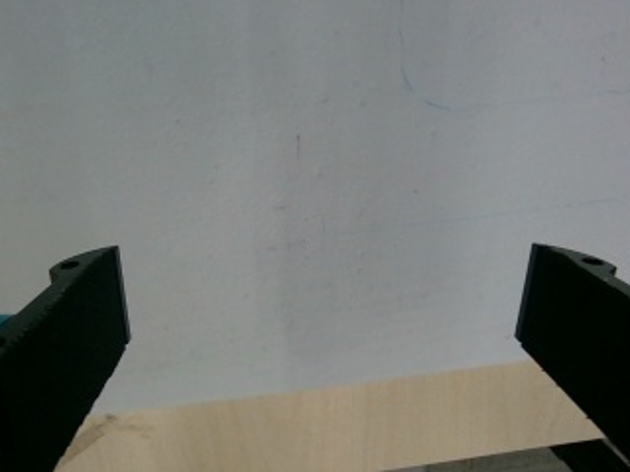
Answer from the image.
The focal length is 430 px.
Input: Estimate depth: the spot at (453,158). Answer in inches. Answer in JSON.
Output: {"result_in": 11.0}
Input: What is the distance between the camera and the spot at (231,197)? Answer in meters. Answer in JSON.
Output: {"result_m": 0.261}
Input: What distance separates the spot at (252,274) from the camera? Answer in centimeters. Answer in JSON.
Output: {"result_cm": 28.2}
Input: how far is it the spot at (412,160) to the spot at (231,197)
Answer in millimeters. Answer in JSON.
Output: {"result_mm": 116}
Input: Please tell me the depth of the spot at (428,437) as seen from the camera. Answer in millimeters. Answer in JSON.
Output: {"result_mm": 387}
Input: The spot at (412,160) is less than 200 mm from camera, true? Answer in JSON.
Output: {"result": false}
